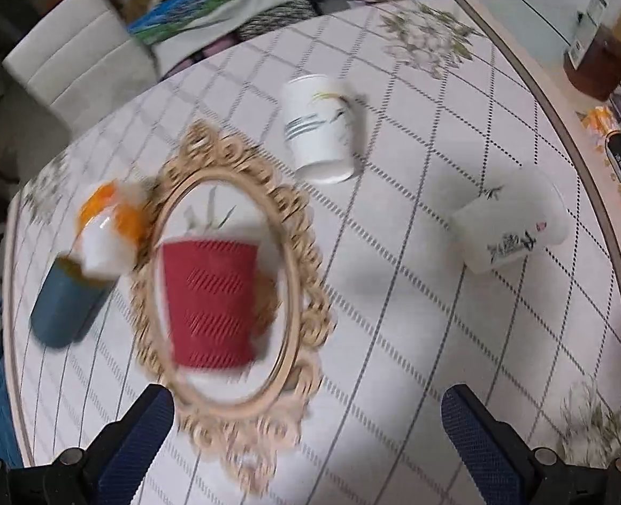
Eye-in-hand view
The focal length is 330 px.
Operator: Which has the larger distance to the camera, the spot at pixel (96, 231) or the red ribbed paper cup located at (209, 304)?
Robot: The spot at pixel (96, 231).
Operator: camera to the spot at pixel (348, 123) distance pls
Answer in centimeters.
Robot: Approximately 30 centimeters.
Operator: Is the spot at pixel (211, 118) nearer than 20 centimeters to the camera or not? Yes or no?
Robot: No.
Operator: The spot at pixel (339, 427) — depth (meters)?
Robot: Approximately 0.26 meters.
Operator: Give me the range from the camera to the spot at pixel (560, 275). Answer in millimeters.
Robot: Approximately 261 millimeters.
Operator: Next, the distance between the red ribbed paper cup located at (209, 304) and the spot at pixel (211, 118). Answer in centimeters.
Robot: Approximately 26 centimeters.
